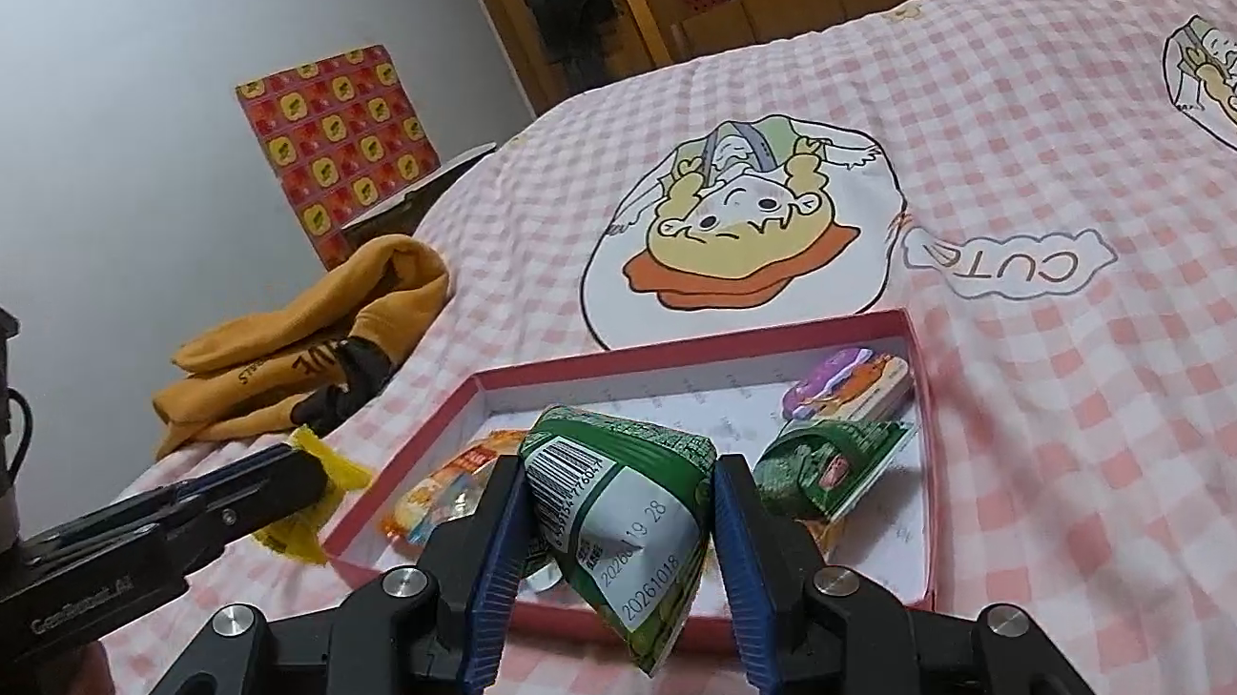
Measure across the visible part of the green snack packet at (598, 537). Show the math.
Real size ≈ 3.4 cm
Edge pixels: (536, 523), (704, 562)
Apparent size = √((704 - 536)² + (562 - 523)²) = 172 px
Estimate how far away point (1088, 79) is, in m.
0.39
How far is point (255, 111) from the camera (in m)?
1.73
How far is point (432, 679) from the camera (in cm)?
6.4
